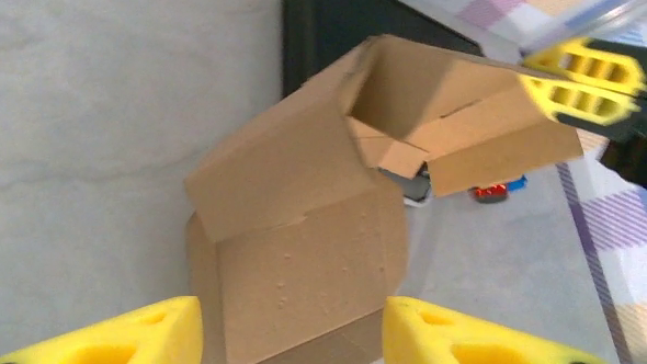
In the direction the fingers point, how far is the spot located at (340, 25) ahead of the jaws? Answer: 0.389 metres
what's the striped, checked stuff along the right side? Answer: looks like checked cloth
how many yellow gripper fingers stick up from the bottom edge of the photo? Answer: two
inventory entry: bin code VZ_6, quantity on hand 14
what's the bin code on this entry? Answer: the bin code is VZ_6.
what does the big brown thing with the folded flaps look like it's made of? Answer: it looks like it's made of cardboard.
